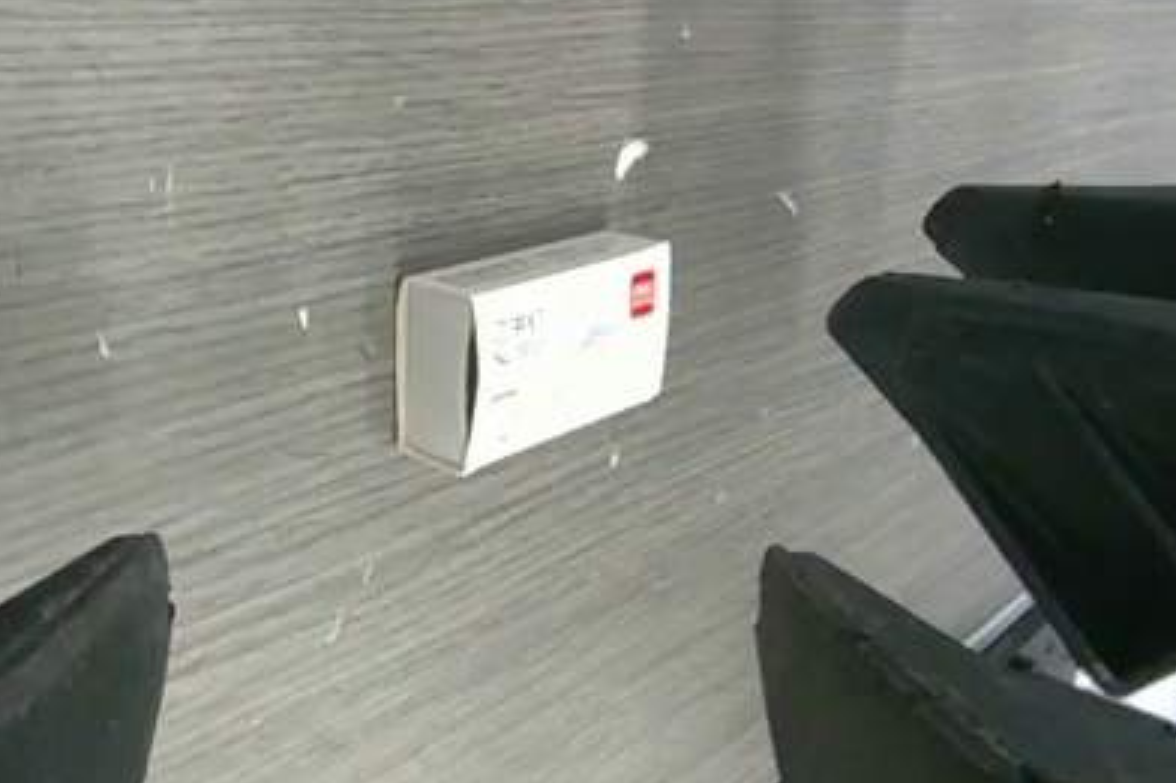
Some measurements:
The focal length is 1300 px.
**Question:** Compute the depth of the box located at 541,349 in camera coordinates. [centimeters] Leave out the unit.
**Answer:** 21.7

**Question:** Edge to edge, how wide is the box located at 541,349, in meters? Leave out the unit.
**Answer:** 0.032

